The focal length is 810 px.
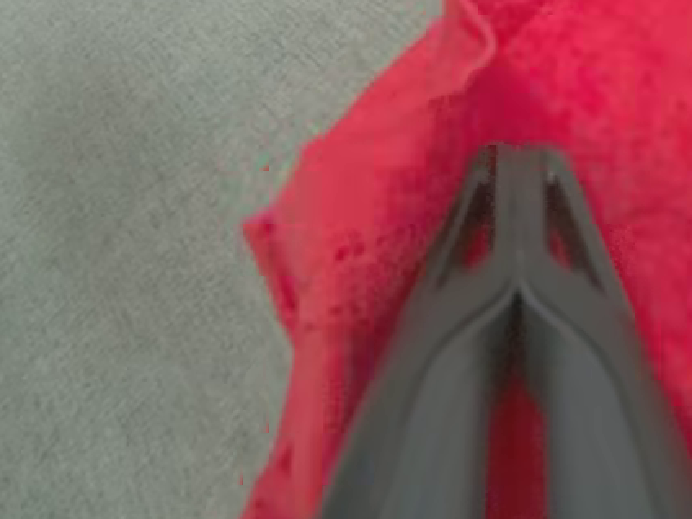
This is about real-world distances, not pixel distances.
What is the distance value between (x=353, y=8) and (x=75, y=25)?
0.099 metres

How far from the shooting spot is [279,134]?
0.193m

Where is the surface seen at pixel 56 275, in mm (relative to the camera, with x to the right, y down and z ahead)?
(-65, 2, 206)

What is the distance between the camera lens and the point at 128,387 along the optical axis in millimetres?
182

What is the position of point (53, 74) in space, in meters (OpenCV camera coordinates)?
(-0.084, -0.055, 0.251)

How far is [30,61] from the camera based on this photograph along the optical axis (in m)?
0.262

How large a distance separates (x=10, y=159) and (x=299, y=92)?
8.6 centimetres

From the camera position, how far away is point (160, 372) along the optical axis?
7.05 inches

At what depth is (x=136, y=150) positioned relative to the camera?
0.699 feet

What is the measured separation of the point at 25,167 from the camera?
23.1 centimetres

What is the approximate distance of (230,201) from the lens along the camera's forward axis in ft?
0.621

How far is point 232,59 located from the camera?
21.7cm

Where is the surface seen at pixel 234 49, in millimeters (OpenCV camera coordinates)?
(-30, -56, 219)

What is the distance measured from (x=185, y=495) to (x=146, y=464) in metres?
0.012

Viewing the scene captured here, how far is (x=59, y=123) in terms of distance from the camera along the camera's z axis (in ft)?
0.768
